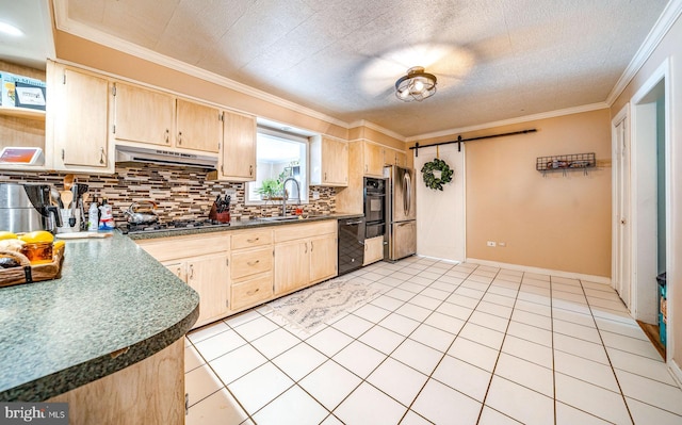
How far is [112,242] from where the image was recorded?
5.14ft

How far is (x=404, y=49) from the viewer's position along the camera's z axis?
7.38 feet

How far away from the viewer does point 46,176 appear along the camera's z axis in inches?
76.9

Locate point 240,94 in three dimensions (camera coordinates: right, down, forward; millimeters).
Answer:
(-1166, -1370, 2891)

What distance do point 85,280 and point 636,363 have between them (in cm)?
325

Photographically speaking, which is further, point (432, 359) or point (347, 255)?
point (347, 255)

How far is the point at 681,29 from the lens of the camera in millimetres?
1695

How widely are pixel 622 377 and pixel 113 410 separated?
8.85ft

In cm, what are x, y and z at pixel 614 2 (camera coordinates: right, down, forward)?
(191, -146, 174)

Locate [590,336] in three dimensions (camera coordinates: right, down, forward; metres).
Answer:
(2.15, 1.07, 2.15)

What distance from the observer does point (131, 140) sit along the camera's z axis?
2.11m

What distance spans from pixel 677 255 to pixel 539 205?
91.6 inches

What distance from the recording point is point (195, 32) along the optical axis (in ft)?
6.64

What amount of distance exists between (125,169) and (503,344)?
12.0 feet

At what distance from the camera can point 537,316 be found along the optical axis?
97.8 inches

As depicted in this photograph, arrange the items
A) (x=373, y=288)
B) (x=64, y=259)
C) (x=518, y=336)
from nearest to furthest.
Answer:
(x=64, y=259) < (x=518, y=336) < (x=373, y=288)

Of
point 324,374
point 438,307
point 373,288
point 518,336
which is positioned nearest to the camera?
point 324,374

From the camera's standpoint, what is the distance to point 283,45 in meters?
2.18

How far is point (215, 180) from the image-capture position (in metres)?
2.81

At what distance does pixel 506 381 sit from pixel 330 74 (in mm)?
3042

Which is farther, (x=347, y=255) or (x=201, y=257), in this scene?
(x=347, y=255)

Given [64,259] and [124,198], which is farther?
[124,198]

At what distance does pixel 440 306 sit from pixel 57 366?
289 centimetres
